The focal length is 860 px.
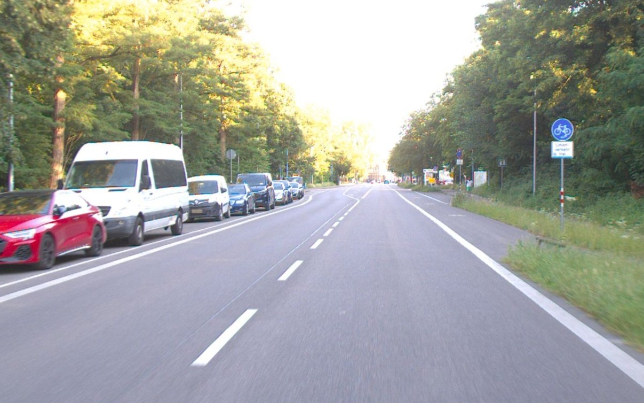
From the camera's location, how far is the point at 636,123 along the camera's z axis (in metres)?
33.9

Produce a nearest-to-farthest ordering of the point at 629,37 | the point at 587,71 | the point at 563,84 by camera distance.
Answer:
the point at 629,37 < the point at 587,71 < the point at 563,84

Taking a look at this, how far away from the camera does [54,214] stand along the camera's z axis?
55.2ft

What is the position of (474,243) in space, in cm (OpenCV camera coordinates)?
(355, 93, 1991)

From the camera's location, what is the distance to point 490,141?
63.6 meters

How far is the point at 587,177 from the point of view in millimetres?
41438

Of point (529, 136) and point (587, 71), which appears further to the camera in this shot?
point (529, 136)

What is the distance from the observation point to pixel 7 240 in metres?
15.7

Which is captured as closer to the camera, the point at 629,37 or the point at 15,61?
the point at 15,61

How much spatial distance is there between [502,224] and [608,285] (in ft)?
61.5

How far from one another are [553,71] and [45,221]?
92.9 ft

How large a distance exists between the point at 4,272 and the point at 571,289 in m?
9.56

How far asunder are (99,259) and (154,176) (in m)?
6.57

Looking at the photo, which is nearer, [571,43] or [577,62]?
[577,62]

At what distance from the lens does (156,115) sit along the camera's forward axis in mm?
50235

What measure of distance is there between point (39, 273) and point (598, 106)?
30.2 metres

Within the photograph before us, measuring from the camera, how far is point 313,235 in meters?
21.9

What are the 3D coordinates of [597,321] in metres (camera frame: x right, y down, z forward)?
(2.93, 1.22, 9.00)

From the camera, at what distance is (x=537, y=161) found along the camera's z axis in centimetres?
5118

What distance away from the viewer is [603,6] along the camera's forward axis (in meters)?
40.1

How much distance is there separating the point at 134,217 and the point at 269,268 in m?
8.33

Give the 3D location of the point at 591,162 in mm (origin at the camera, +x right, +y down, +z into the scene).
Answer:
(13212, -1785, 41173)

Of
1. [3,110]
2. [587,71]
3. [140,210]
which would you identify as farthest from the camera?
[587,71]
